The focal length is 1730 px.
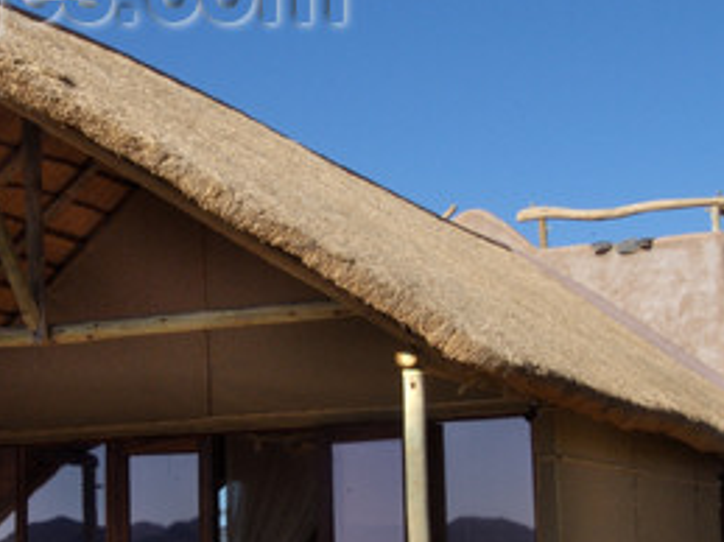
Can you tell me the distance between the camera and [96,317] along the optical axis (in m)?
10.4

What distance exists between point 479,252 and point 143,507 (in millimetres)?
3370

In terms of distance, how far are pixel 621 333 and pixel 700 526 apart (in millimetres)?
1583

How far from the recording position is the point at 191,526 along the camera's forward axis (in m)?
10.3

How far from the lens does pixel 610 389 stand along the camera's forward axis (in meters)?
8.92

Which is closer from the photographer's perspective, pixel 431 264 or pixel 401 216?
pixel 431 264

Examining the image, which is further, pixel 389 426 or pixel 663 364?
pixel 663 364

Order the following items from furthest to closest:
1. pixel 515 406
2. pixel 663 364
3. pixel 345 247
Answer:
pixel 663 364
pixel 515 406
pixel 345 247

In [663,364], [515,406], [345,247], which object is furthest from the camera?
[663,364]

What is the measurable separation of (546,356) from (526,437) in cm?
131

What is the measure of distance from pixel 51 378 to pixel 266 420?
5.06ft

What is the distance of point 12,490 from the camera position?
1083 cm

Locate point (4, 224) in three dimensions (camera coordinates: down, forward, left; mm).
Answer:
(-243, 9000, 1879)

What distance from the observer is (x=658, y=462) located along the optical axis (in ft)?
37.4

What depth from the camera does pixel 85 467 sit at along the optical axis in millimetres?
10669

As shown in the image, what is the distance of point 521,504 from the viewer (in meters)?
9.56

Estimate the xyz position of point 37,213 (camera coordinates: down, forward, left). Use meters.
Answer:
(-0.29, 8.66, 1.64)

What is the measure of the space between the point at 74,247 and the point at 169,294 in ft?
2.25

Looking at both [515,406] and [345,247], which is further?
[515,406]

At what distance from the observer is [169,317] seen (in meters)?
8.80

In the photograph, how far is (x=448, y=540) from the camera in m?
9.63

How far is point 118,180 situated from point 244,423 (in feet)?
5.32

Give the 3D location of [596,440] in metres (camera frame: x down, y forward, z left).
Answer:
(0.99, 10.22, -1.37)
